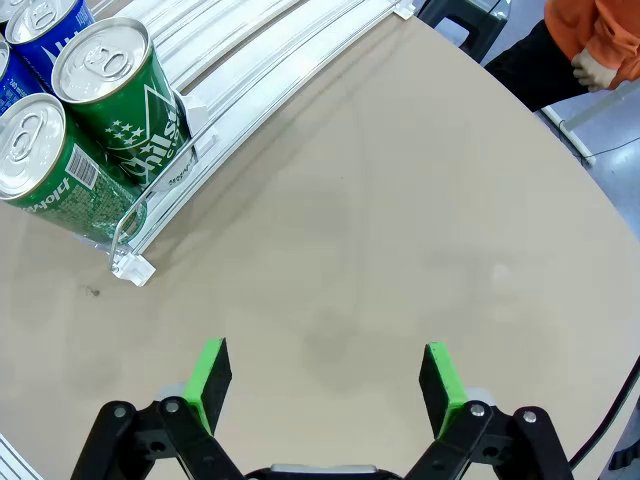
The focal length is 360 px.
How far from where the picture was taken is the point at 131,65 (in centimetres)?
12.9

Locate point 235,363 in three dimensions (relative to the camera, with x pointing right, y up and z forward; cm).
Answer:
(-6.2, -8.5, 25.2)

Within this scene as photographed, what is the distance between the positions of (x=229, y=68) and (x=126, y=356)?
0.253 meters

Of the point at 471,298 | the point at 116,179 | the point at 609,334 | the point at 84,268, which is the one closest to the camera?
the point at 116,179

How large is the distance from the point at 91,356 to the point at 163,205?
13.4 centimetres

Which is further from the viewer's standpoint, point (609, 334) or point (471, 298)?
point (609, 334)

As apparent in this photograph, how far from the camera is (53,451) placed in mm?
212

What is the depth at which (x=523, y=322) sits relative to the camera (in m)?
0.293

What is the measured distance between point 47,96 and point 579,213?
461 mm

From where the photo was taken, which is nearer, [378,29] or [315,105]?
[315,105]

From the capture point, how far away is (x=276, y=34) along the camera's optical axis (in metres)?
0.293

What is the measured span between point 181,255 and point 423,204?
7.83 inches

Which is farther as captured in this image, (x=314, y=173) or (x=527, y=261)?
(x=527, y=261)

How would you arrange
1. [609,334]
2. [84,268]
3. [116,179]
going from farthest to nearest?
[609,334]
[84,268]
[116,179]

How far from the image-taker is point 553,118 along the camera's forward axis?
1.408m

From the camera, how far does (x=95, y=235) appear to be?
0.199m

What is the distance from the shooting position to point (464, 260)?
0.956 feet

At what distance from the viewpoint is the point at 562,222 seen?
318mm

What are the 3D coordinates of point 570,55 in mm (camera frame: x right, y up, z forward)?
(542, 416, 560)

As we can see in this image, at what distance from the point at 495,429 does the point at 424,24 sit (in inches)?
15.31

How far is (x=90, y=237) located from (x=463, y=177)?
30.2 cm

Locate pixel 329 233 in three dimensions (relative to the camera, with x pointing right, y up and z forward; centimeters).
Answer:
(0.7, 1.1, 27.7)

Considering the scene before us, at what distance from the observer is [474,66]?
1.084ft
